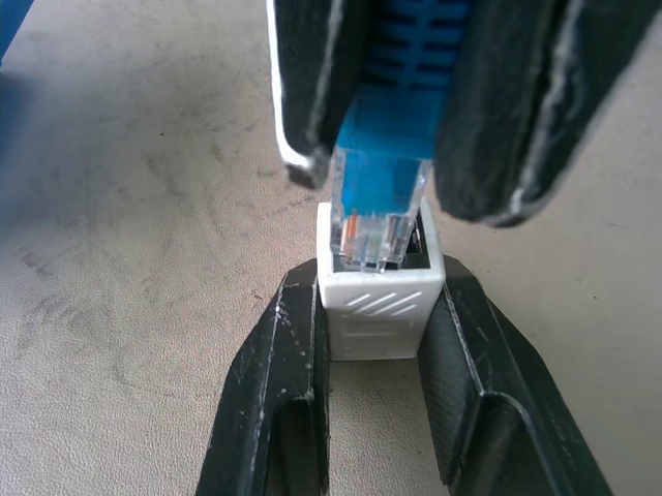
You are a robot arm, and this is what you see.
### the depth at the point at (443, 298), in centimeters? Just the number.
7.6

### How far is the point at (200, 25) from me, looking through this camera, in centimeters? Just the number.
15.2

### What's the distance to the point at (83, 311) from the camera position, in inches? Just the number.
3.8

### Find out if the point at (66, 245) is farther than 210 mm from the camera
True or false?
False

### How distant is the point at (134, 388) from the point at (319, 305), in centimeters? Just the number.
4.6

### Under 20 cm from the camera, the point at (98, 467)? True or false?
True

